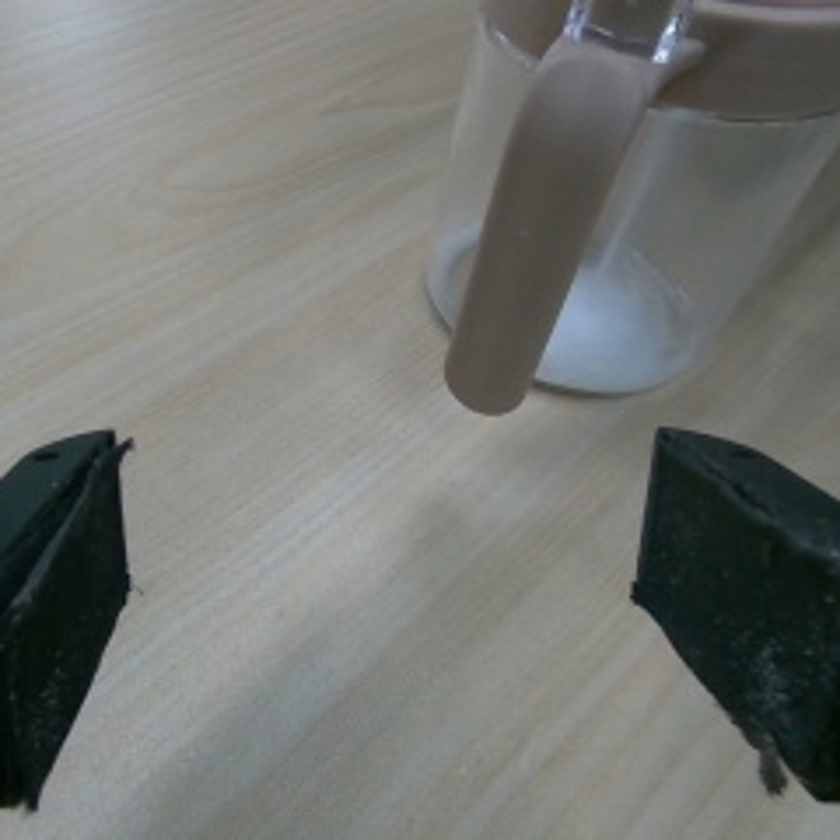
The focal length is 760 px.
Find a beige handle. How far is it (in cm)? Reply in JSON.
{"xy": [596, 82], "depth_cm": 11.2}
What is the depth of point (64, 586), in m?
0.079
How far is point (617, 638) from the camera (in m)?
0.151
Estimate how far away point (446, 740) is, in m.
0.136
